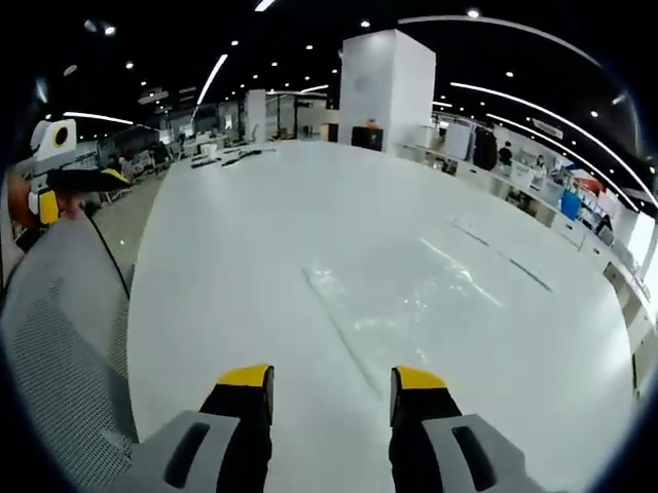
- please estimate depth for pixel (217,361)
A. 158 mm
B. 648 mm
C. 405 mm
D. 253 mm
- A
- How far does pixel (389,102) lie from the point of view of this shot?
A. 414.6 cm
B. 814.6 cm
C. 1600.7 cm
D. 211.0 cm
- D
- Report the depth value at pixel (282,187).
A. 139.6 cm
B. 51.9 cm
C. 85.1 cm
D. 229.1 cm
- B
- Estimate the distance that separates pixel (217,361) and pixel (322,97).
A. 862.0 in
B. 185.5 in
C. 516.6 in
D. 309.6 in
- D
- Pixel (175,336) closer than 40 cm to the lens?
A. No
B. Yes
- B
